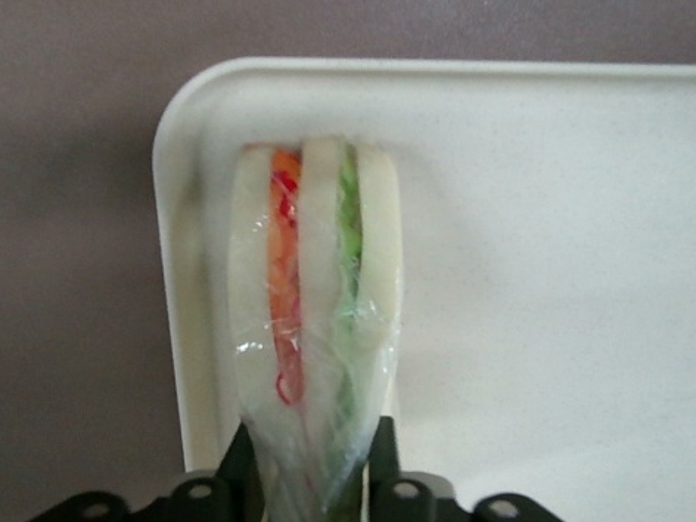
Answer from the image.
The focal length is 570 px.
1. Which would the camera see as farther away: the sandwich located at column 313, row 344 or the tray located at column 593, row 285?
The tray.
2. Estimate how far the sandwich located at column 313, row 344 lies from the tray located at column 593, row 285 in the physical scene. Round it.
Around 12 centimeters.
3. Camera-to-spot at pixel column 472, row 61 range? Round it.
Around 18 centimeters.
4. camera to the spot at pixel column 65, row 497 longer than camera to the spot at pixel column 428, row 151? Reply YES or NO.
YES.
